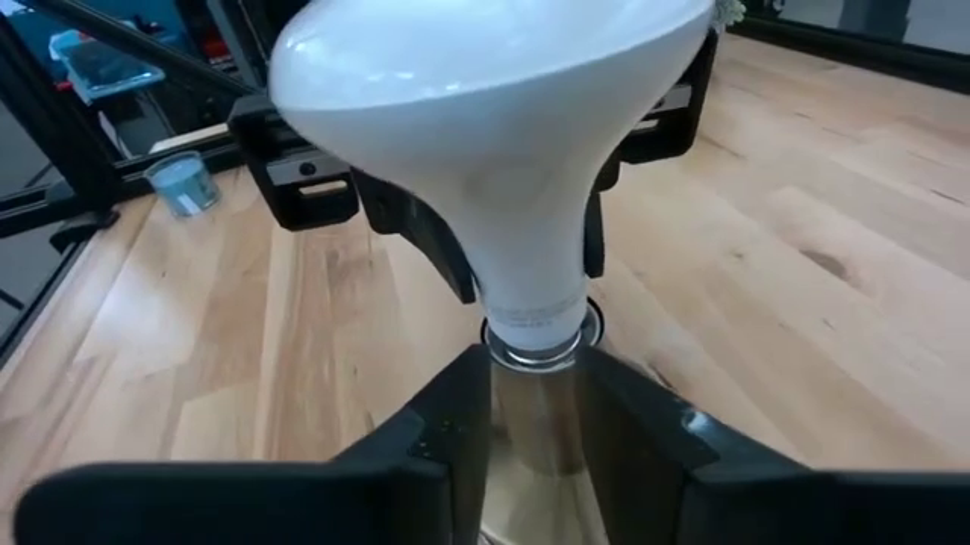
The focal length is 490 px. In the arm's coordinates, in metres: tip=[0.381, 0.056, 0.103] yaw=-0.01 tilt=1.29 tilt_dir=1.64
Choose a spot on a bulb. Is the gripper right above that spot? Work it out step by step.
Bulb: pixel (476, 97)
Going straight down, the gripper lands at: (534, 358)
Gap right in the image ≈ 0.002 m
Gap up in the image ≈ -0.003 m
Image right, in the arm's axes = (cos(yaw), sin(yaw)) = (cos(-0.01), sin(-0.01)) = (1.000, -0.010)
Image up, in the arm's axes = (-sin(yaw), cos(yaw)) = (0.010, 1.000)
Move = gap right * image right + gap up * image up = 0.002 * (1.000, -0.010) + (-0.003) * (0.010, 1.000) = (0.002, -0.003) m
Target = tip + move = (0.381, 0.056) + (0.002, -0.003) = (0.383, 0.053) m
Distance to move = sqrt(0.002^2 + (-0.003)^2) = 0.004 m
Lined up (within 0.02 m)? 0.004 < 0.02, so yes
